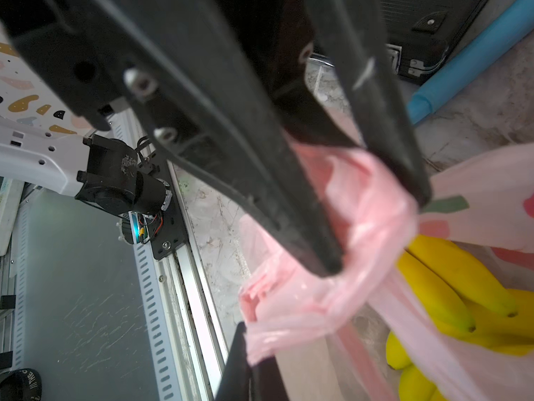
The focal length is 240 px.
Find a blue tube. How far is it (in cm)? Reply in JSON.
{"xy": [525, 15], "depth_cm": 24.7}
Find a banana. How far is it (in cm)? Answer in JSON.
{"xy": [464, 273], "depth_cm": 19.0}
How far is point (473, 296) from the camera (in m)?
0.185
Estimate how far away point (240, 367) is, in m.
0.070
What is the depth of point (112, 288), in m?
0.437
